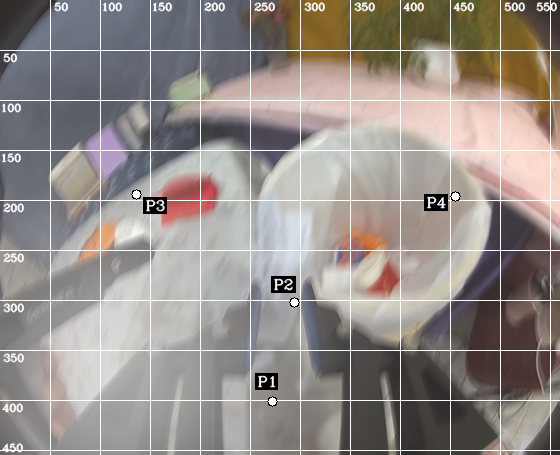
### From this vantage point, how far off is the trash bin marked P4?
About 196mm.

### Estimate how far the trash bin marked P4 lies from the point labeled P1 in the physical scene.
About 281mm apart.

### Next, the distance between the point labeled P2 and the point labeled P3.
About 424mm.

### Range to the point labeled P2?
It's about 154mm away.

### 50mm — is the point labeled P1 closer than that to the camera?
no

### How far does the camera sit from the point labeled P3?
It's 389mm away.

